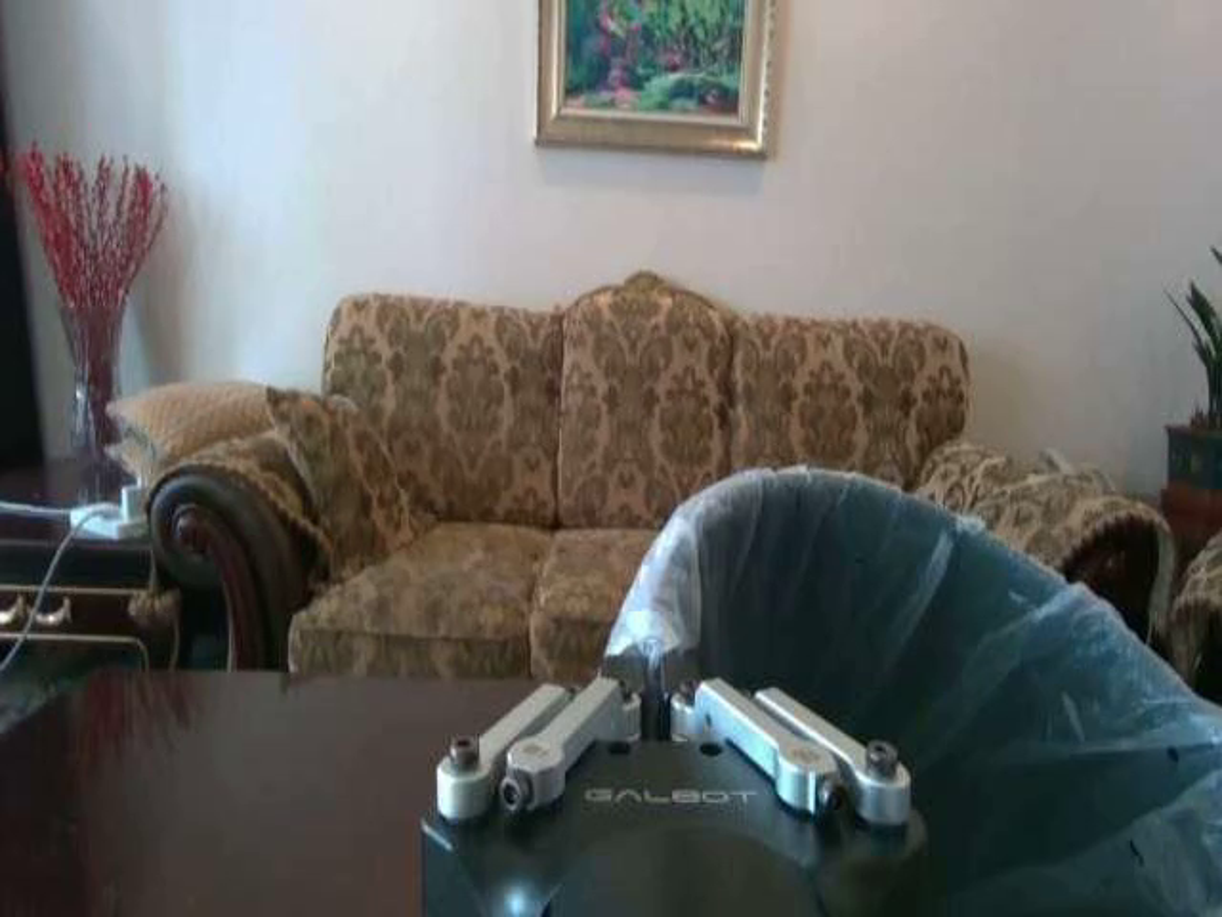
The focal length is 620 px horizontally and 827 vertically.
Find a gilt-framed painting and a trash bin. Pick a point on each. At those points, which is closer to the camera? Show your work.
Gilt-framed painting: pixel (638, 75), depth ≈ 210.7 cm
Trash bin: pixel (1062, 755), depth ≈ 25.2 cm
Comparison: 25.2 < 210.7
Closer to the camera: trash bin
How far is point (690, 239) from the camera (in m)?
2.193
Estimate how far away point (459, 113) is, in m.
2.124
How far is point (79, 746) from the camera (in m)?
0.759
